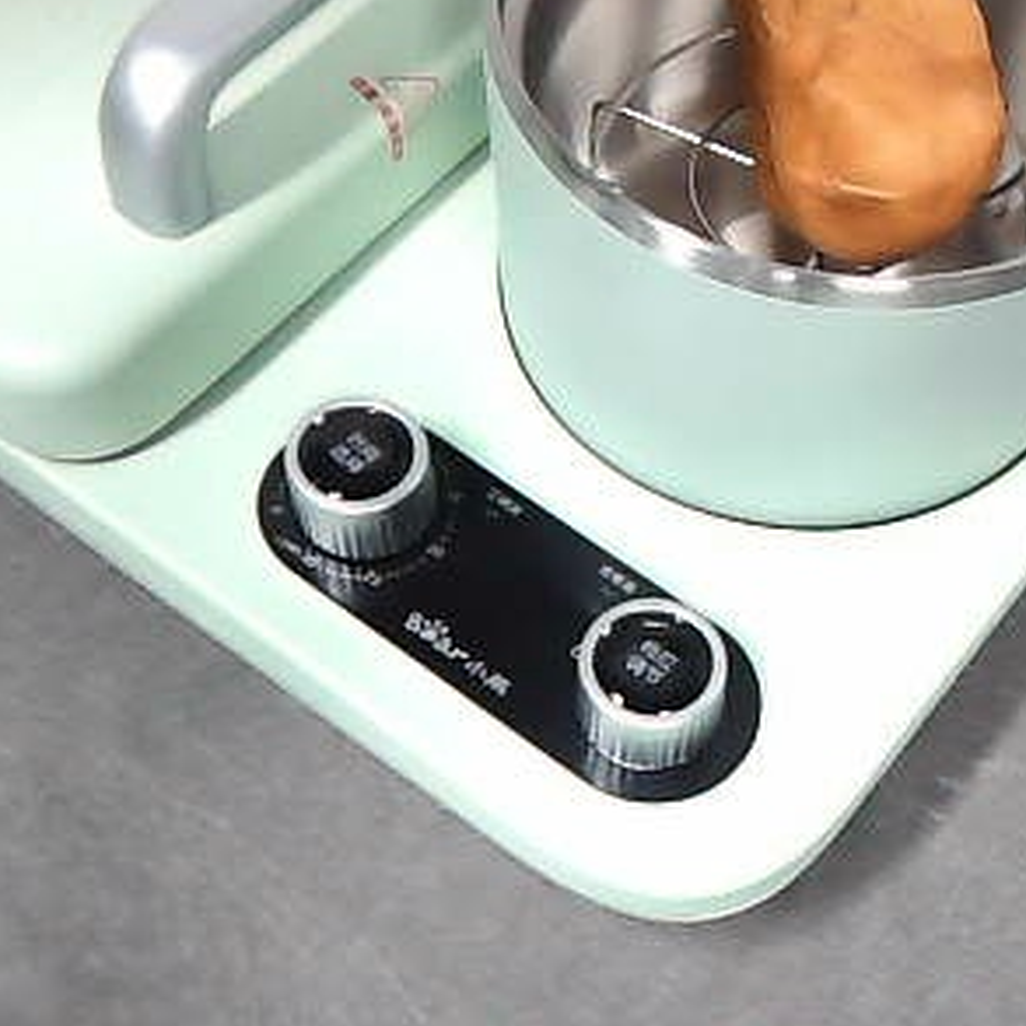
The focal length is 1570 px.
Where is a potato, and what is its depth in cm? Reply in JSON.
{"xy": [870, 68], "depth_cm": 33.5}
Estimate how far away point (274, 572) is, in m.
0.369
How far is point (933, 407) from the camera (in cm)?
33.9
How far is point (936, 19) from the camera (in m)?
0.341
